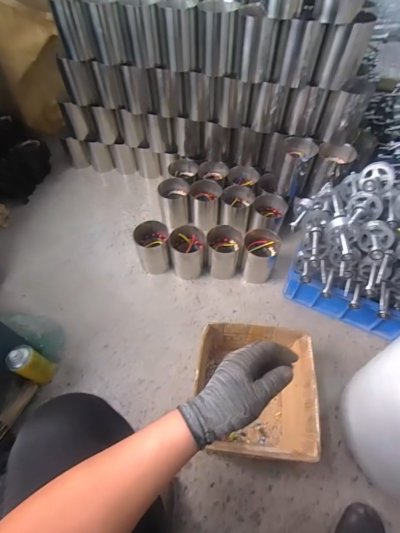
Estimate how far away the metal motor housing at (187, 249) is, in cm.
103.4
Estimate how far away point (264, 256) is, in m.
0.957
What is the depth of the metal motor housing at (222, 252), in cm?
103.7
